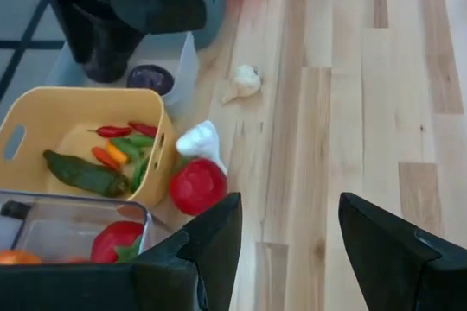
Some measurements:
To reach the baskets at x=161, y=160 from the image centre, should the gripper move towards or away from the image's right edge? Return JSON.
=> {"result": "away from"}
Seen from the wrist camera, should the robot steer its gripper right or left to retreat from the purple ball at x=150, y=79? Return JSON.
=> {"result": "right"}
